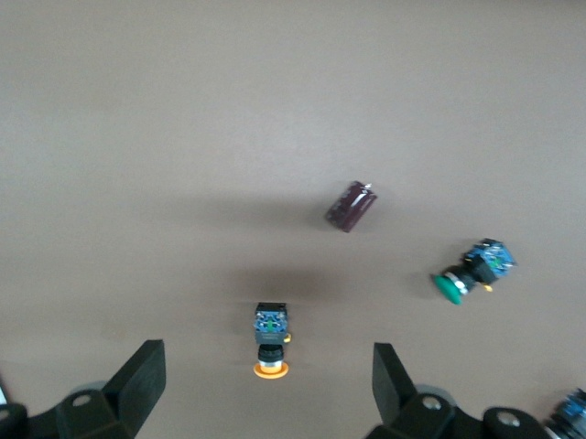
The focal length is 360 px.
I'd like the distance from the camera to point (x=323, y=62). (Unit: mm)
roughly 376 millimetres
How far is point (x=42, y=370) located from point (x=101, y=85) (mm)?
roughly 351 millimetres
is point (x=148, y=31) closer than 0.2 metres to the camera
no
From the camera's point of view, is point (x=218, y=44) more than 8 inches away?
yes
